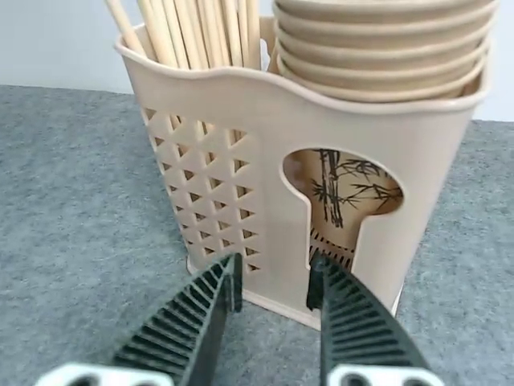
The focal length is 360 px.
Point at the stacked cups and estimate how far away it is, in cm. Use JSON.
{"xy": [381, 48], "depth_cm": 10.4}
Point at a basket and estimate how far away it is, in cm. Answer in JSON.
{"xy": [242, 137], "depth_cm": 15.5}
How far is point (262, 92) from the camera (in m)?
0.130
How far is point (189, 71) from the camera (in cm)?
14.0
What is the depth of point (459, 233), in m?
0.275
